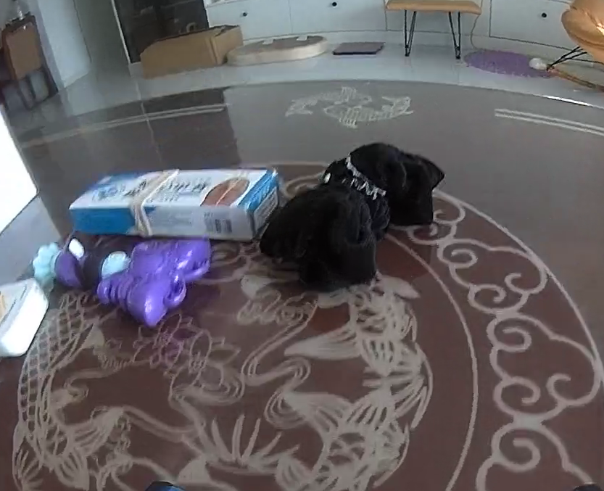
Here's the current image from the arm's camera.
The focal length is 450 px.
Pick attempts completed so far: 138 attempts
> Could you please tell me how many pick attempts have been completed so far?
138 attempts
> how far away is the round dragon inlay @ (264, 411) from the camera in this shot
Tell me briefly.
Approximately 0.162 m.
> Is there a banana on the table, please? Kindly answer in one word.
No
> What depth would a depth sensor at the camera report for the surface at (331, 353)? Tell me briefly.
The depth is 0.177 m.
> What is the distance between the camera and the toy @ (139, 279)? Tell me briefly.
That's 0.208 m.
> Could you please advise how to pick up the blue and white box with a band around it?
Grip its sides gently
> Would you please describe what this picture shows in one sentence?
A dark table with pale decorative patterns holds a blue and white box, a shiny purple item and a black fabric bow, with white cabinets and a cardboard box in the background.
